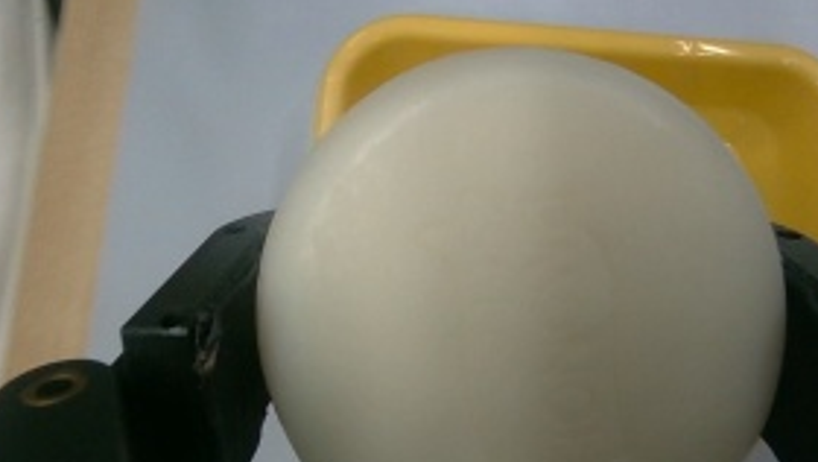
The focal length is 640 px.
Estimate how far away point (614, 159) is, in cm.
7.1
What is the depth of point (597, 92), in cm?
7.2
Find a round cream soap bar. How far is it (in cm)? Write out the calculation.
Location: (521, 317)
Edge pixels: (261, 309), (781, 309)
Size in the image = 781 − 261 = 520 px
Real size ≈ 6.2 cm
Depth = focal length × real size ÷ size in the image = 640 × 6.2 ÷ 520 = 7.6 cm
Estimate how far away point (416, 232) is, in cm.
7.0
